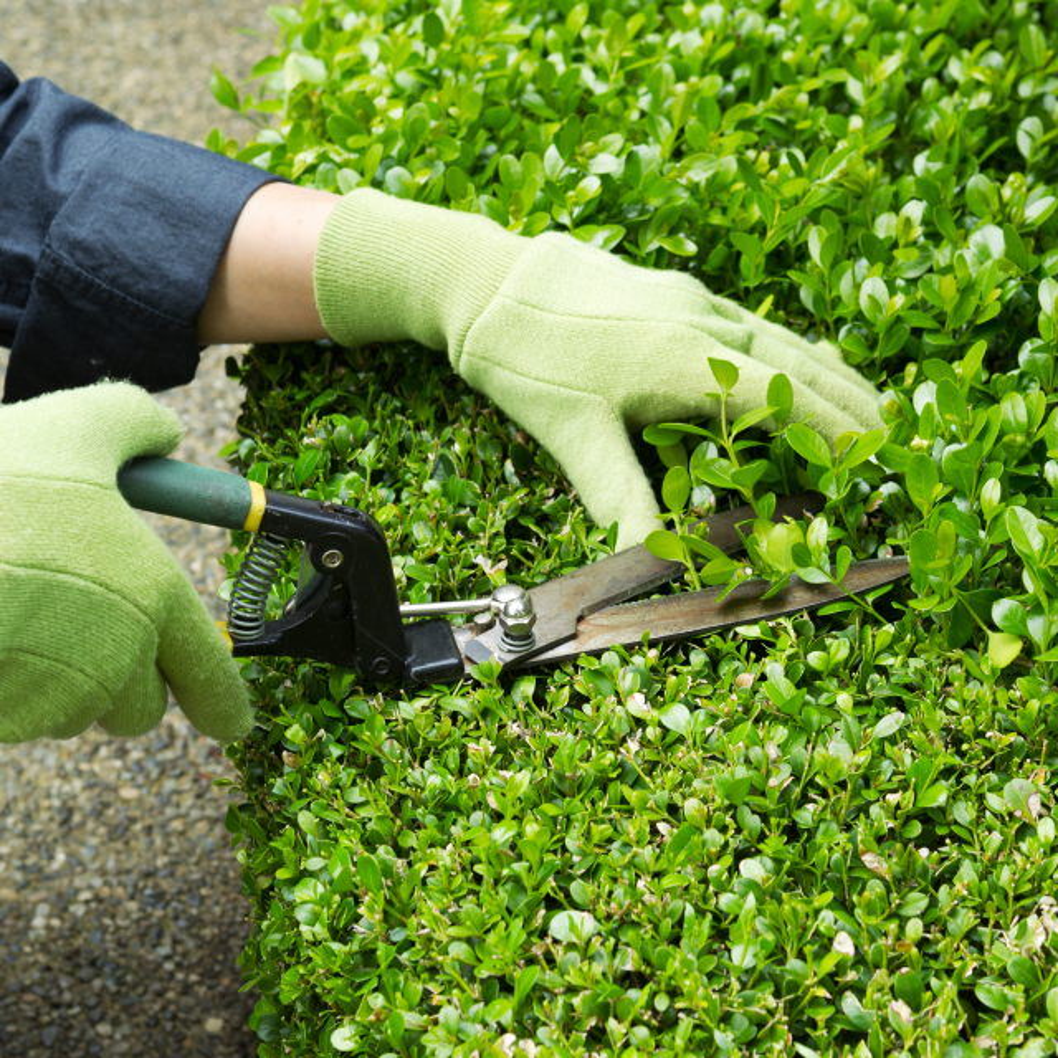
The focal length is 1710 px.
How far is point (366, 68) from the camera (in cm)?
78.8
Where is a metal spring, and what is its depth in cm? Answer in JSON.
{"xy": [255, 586], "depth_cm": 60.9}
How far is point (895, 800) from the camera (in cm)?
54.9
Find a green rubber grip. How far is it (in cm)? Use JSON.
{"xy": [185, 491], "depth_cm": 59.0}
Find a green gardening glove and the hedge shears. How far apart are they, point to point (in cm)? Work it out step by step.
Green gardening glove: pixel (567, 338), depth ≈ 65.7 cm
Hedge shears: pixel (422, 635), depth ≈ 61.4 cm
Gap across the image ≈ 12.4 cm
Depth gap = 65.7 - 61.4 = 4.3 cm
Total distance = √(gap across the image² + depth gap²) = √(12.4² + 4.3²) = 13.1 cm
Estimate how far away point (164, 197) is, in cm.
69.8
